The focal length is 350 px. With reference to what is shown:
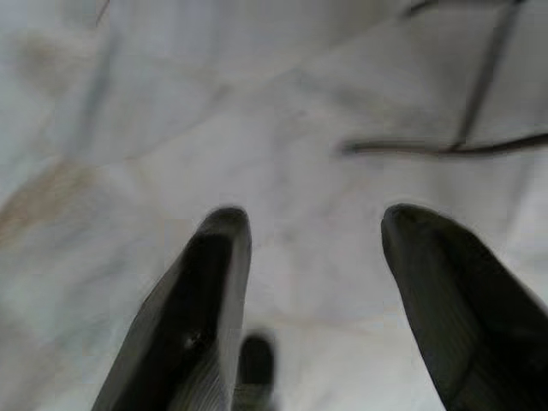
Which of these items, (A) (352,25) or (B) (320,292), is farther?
(A) (352,25)

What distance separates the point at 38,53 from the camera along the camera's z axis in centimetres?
91.2

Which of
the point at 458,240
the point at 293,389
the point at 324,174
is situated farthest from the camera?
the point at 324,174

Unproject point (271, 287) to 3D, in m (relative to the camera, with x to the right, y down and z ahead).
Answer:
(-0.007, 0.159, 0.699)

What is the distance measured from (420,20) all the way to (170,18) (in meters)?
0.66

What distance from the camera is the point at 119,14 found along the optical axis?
92.8 centimetres

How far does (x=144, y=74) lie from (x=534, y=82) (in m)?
0.97

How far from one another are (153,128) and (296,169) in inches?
14.36

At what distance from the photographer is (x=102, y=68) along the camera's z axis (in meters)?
0.89

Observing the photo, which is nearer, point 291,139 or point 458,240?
point 458,240

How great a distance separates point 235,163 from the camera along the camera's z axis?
812 millimetres

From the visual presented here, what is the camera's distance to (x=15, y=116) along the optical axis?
877 millimetres

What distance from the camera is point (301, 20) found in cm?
89.3

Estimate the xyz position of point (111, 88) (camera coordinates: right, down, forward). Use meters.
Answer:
(-0.412, -0.303, 0.874)

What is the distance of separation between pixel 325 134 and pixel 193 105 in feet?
1.09

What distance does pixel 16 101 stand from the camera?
34.80 inches

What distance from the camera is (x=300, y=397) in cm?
63.6

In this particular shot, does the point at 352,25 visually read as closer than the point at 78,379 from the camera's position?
No

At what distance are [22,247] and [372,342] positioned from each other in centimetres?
80.9

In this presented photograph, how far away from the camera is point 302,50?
87.0 cm

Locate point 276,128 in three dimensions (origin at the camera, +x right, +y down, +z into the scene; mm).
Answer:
(6, -187, 824)

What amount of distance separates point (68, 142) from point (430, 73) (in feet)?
3.00

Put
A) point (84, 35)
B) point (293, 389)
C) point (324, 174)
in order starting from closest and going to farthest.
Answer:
point (293, 389)
point (324, 174)
point (84, 35)
